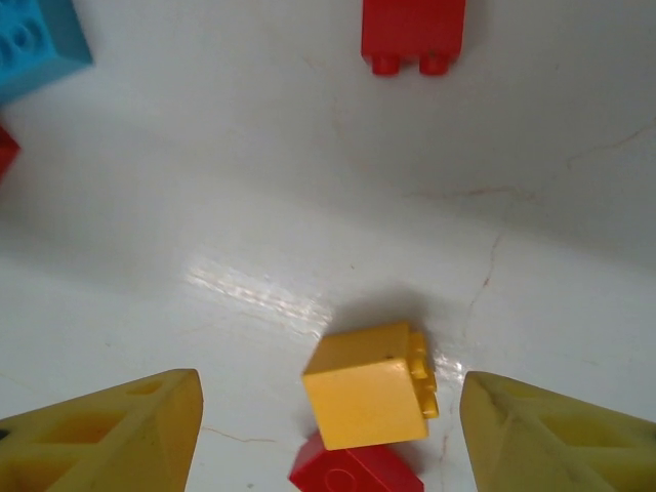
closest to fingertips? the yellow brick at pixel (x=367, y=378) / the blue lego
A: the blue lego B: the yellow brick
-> B
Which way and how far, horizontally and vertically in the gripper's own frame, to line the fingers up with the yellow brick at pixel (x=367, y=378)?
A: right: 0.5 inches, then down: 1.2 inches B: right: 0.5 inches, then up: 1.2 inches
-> A
